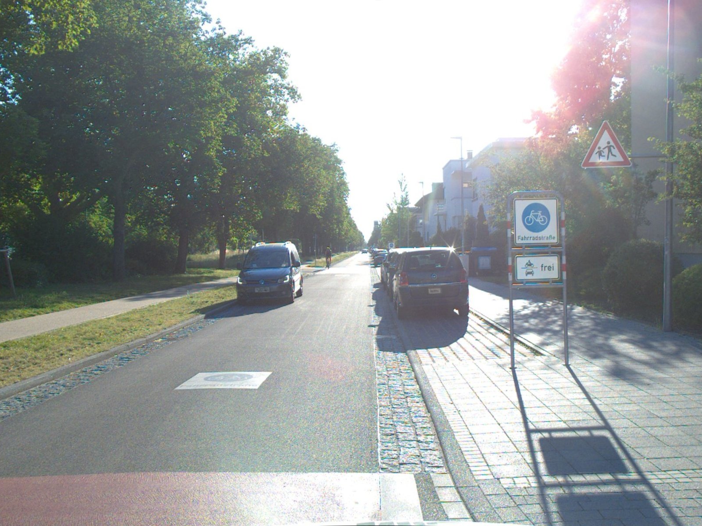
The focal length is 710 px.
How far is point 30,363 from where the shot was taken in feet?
34.5

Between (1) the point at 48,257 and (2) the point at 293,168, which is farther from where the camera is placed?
(2) the point at 293,168

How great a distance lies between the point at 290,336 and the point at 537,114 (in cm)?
2622

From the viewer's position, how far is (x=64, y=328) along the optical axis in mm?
14280

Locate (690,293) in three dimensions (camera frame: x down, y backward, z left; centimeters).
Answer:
(50, -1184, -576)

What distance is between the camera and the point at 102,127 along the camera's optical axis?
2547 cm

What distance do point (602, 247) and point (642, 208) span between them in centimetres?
321

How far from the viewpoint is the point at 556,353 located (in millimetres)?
10027

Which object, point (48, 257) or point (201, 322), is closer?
point (201, 322)

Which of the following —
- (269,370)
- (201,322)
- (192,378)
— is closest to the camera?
(192,378)

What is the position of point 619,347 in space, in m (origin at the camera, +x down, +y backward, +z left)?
(1.18, -10.29, -3.94)

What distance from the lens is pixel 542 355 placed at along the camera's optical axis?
395 inches

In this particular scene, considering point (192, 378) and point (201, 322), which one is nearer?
point (192, 378)

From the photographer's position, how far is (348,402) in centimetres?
762

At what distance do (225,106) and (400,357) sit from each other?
793 inches

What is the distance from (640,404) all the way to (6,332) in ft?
37.7

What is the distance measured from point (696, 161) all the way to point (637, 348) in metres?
2.71

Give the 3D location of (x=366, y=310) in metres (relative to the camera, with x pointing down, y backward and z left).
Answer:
(1.22, -19.07, -0.41)

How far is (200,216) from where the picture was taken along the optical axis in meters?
40.2

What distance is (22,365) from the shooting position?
406 inches

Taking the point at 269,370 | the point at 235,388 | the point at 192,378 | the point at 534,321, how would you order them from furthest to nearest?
the point at 534,321, the point at 269,370, the point at 192,378, the point at 235,388

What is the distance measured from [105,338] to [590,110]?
2879cm

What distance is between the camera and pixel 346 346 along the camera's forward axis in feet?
40.8
